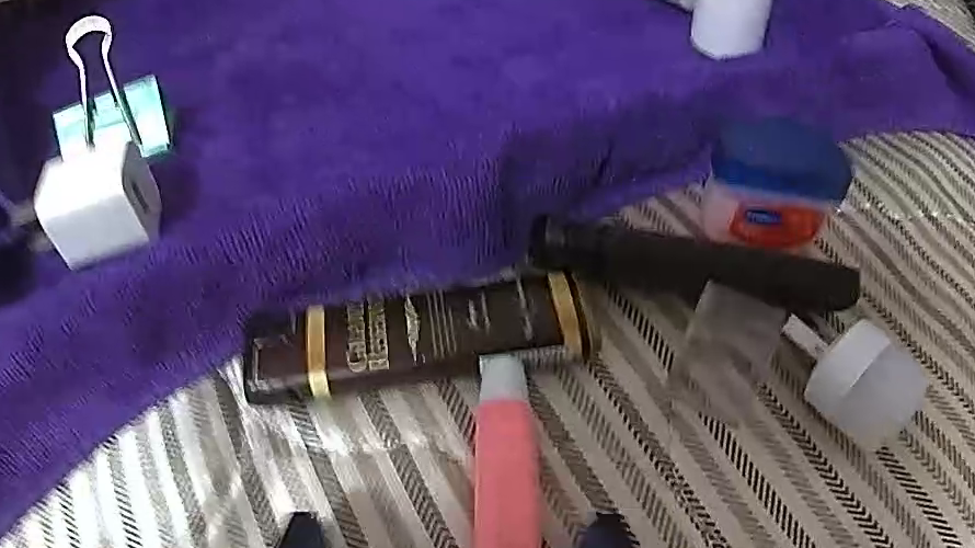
Is pulling the white cap near 868,386 to the left in the photo a way to move it away from the dark brown tube? -> No.
If a cloth is pulled across the picture starting from the right edge, which gets covered first: the white cap near 868,386 or the white charger cube near 100,202? -> The white cap.
Which piece, left or right, would the dark brown tube land in if the picture were sliced top to bottom at a point between the dark brown tube and the green binder clip? -> Right.
If a bug swapped left and right in a detector, which object would it wrongly call the left one, the blue-lidded jar or the green binder clip? -> The blue-lidded jar.
Dragging the white charger cube near 100,202 to the left in the image: toward the centre or away from the centre? -> Away from the centre.
Does the white cap near 868,386 fall short of being as far from the camera as the green binder clip? -> Yes.
